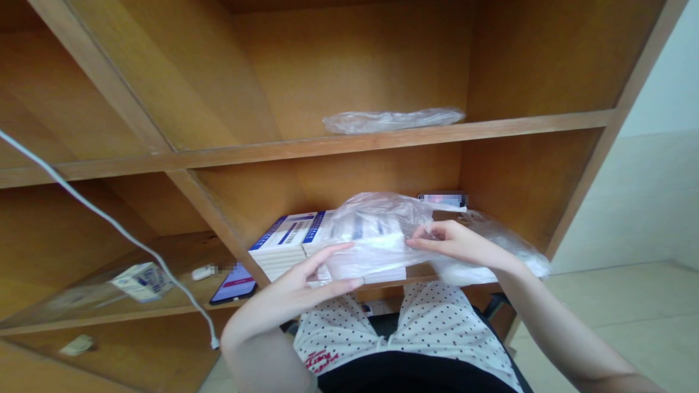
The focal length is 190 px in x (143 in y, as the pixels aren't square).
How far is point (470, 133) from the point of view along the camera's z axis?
0.21 meters

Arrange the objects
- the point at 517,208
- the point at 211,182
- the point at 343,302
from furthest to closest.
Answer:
1. the point at 343,302
2. the point at 517,208
3. the point at 211,182

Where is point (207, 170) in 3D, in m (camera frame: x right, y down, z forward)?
(-0.187, -0.046, 0.292)

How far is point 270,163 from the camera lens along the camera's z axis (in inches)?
18.45

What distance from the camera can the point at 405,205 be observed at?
0.28 meters

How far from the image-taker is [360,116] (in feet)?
1.02

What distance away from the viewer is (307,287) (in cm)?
20.5

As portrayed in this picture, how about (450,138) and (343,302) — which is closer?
(450,138)

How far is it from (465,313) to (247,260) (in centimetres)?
46.9

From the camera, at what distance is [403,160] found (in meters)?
0.58

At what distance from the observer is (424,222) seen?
259 millimetres

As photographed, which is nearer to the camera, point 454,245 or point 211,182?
point 454,245

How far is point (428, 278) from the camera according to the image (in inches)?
13.90

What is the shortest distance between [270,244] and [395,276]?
0.23 metres

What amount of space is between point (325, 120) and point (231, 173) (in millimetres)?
187

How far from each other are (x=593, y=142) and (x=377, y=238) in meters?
0.34

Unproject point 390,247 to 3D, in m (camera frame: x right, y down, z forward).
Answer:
(0.059, 0.096, 0.264)

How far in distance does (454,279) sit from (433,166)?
0.43 m

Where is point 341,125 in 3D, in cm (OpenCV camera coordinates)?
(-1.0, -15.3, 32.3)

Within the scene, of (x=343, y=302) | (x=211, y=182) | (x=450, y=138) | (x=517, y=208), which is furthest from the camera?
(x=343, y=302)

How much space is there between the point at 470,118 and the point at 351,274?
59.9 cm

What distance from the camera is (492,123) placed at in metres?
0.21

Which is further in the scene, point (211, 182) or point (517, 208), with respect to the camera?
point (517, 208)
